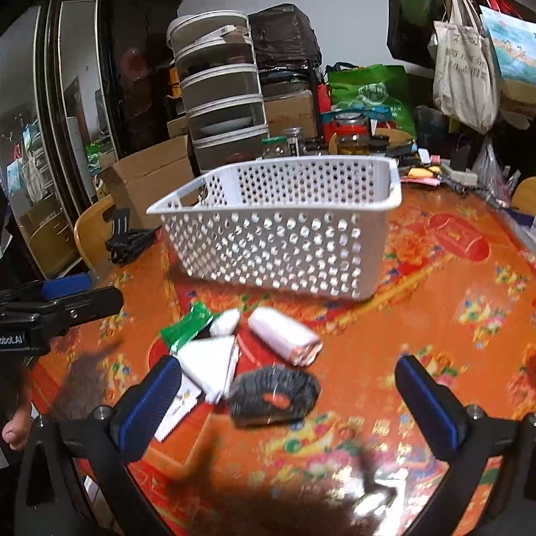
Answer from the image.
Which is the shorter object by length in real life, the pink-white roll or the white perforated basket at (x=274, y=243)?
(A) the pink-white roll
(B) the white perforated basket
(A) the pink-white roll
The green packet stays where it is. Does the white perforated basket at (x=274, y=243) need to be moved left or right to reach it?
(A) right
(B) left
(B) left
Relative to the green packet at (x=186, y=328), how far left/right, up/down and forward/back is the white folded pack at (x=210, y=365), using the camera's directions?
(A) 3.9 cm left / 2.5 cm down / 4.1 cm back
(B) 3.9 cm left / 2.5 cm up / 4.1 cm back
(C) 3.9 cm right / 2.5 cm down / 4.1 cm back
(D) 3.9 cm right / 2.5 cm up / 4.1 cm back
(C) 3.9 cm right / 2.5 cm down / 4.1 cm back
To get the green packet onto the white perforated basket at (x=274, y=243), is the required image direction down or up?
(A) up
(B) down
(A) up
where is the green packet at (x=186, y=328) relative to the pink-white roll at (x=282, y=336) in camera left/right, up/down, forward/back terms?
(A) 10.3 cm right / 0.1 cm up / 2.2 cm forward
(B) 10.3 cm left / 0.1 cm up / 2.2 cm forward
(B) 10.3 cm left / 0.1 cm up / 2.2 cm forward
